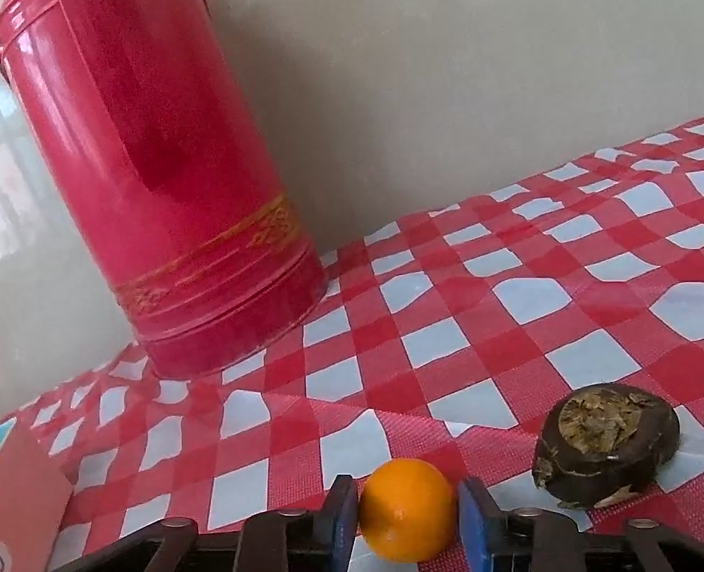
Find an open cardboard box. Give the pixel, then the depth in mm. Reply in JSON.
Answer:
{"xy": [8, 544], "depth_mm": 192}

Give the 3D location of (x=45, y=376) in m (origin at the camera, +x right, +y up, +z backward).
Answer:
(-0.327, -0.082, -0.485)

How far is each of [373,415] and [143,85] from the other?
217mm

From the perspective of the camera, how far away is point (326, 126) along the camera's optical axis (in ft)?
1.422

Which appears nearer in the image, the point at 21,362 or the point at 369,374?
the point at 369,374

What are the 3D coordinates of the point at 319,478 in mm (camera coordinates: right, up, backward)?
(-14, -77, -203)

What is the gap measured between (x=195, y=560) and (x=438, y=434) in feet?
0.413

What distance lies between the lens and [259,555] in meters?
0.082

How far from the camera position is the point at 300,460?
0.716 ft

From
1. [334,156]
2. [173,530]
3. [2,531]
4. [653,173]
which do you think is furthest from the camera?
[334,156]

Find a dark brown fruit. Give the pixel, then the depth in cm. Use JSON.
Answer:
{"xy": [607, 453], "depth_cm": 12.8}

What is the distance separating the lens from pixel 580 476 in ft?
0.431

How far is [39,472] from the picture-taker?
243 millimetres

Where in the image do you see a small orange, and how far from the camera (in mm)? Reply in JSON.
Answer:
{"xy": [407, 518], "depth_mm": 133}

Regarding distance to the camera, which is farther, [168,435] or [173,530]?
[168,435]

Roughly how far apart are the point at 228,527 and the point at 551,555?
156 mm

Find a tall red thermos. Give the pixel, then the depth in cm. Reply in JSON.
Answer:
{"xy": [149, 156], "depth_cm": 27.7}

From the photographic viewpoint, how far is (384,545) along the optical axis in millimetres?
135

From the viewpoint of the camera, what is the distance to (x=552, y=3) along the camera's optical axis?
0.405m

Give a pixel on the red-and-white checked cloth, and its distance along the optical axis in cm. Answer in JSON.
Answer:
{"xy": [691, 313], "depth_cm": 19.6}

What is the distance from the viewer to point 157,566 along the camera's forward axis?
76mm

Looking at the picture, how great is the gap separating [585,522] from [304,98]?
1.264 feet
